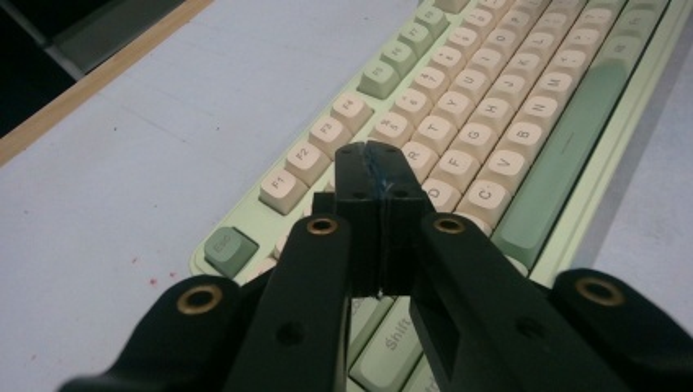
| range to the point at 613,356 | 4.9 cm. |
| closest to lens, the point at 254,343 or the cream keys seen at 458,106 | The point at 254,343. |
| the point at 147,289 depth from viewpoint | 19.9 cm. |
| farther of the point at 540,155 and the point at 159,49 | The point at 159,49. |
| depth to the point at 541,123 | 16.6 cm. |
| line length the cream keys seen at 458,106 to the point at 147,289 | 19.6 cm. |
